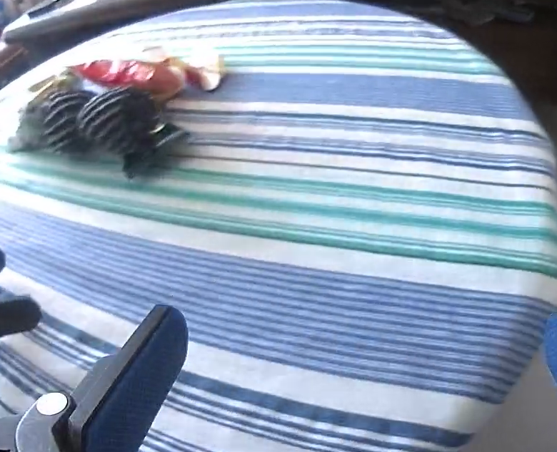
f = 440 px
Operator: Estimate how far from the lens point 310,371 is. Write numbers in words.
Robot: Seventeen centimetres.
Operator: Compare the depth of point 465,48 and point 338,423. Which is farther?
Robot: Point 465,48.
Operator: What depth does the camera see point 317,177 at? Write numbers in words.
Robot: Twenty-six centimetres.
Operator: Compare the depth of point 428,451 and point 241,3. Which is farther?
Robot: Point 241,3.
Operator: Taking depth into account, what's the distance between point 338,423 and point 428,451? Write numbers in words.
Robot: Four centimetres.
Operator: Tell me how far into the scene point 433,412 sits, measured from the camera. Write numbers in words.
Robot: Fifteen centimetres.
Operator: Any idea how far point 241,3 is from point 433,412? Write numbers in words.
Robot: Fifty-six centimetres.
